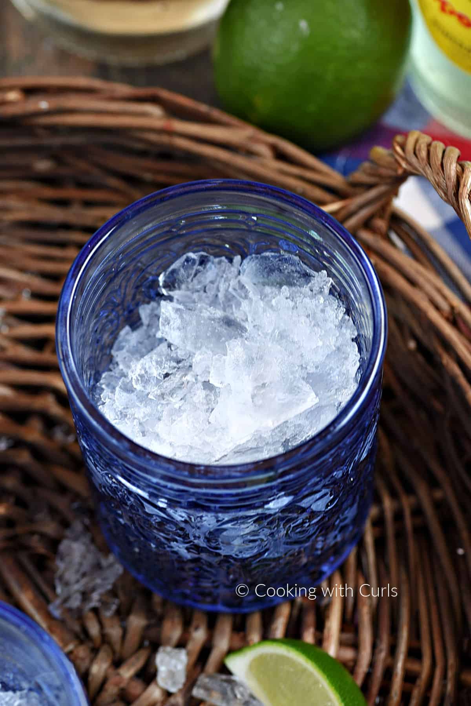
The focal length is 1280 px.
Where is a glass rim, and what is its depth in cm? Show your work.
Pixel: (194, 469)
Endpoints: (64, 379), (383, 303)
Apparent size = √((383 - 64)² + (379 - 303)²) = 328 px
Physical size ≈ 8.7 cm
Depth = focal length × physical size / apparent size = 1280 × 8.7 / 328 = 34.0 cm
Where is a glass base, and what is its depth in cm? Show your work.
Pixel: (243, 590)
Endpoints: (139, 582), (342, 563)
Apparent size = √((342 - 139)² + (582 - 563)²) = 204 px
Physical size ≈ 6.2 cm
Depth = focal length × physical size / apparent size = 1280 × 6.2 / 204 = 38.9 cm
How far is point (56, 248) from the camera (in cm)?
45.3
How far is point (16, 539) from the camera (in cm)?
40.5
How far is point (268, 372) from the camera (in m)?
0.348
